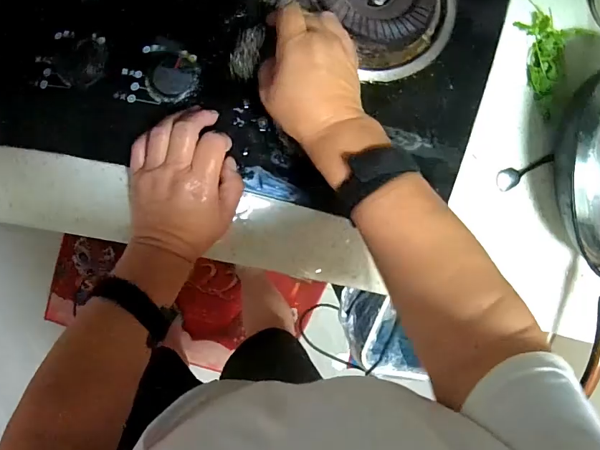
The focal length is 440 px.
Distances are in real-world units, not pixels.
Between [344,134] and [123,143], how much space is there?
0.676 feet

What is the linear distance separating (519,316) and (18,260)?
1.160 metres

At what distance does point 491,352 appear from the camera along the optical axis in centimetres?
26.7

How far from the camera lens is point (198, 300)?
1.201m

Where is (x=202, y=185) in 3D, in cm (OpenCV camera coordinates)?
(-8.3, -3.6, 37.5)

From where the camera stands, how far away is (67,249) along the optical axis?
1.099 meters

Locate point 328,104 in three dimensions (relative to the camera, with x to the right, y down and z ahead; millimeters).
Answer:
(21, -96, 342)

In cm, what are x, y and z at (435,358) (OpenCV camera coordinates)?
(9.5, 9.2, 28.9)

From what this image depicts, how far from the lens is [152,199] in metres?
0.376

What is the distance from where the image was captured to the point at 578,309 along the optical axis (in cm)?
59.6

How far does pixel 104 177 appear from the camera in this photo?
0.398 m

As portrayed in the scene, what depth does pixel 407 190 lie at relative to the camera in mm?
313

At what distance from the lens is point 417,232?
29.3cm

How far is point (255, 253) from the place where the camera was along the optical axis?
46.6cm
